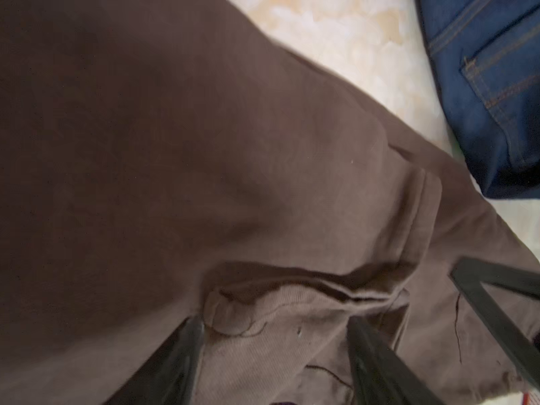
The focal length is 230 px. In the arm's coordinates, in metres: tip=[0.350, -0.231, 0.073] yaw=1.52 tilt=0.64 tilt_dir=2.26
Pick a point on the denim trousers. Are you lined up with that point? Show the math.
Denim trousers: at (510, 51)
Going straight down, the gripper lands at: (242, 295)
Offset right in the picture ≈ 0.246 m
Offset up in the picture ≈ 0.171 m
Picture right, in the arm's axes = (cos(yaw), sin(yaw)) = (cos(1.52), sin(1.52)) = (0.051, 0.999)
Picture up, in the arm's axes = (-sin(yaw), cos(yaw)) = (-0.999, 0.051)
Move = offset right × picture right + offset up × picture up = 0.246 × (0.051, 0.999) + 0.171 × (-0.999, 0.051) = (-0.158, 0.254) m
New position = tip + move = (0.350, -0.231) + (-0.158, 0.254) = (0.192, 0.023) m
Length of the move = √((-0.158)² + 0.254²) = 0.299 m
Lined up (within 0.02 m)? 0.299 ≥ 0.02, so no
